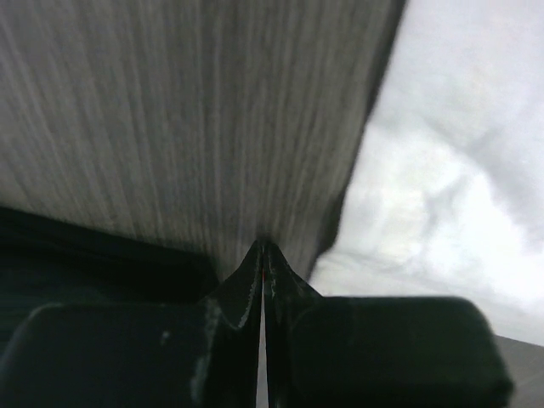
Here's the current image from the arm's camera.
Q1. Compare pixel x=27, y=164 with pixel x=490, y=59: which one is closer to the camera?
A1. pixel x=490, y=59

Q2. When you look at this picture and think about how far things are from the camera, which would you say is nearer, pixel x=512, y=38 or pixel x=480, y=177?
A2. pixel x=512, y=38

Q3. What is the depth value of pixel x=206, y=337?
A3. approximately 3.2 cm

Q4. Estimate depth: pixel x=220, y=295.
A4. approximately 8.6 cm

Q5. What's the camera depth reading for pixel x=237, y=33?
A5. approximately 9.2 cm

